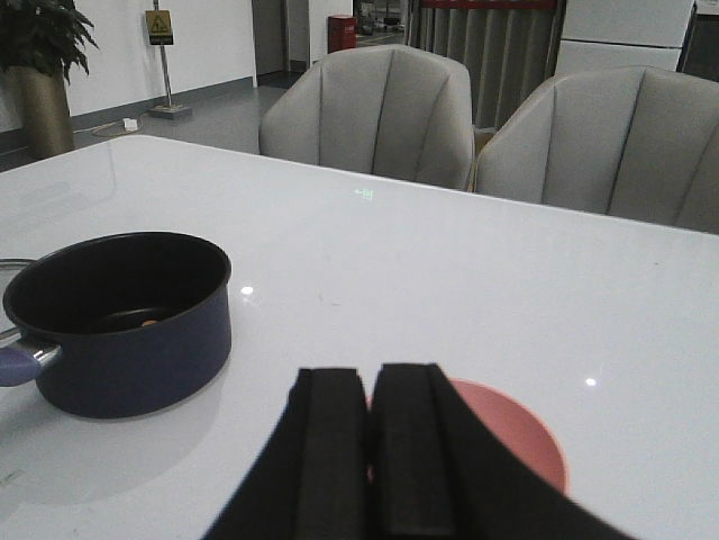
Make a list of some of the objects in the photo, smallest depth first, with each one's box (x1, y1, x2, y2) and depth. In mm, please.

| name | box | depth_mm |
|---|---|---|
| pink plate | [450, 379, 568, 493] | 368 |
| dark blue pot | [0, 232, 231, 418] | 536 |
| beige armchair | [475, 68, 719, 233] | 1036 |
| beige armchair | [260, 45, 474, 189] | 1219 |

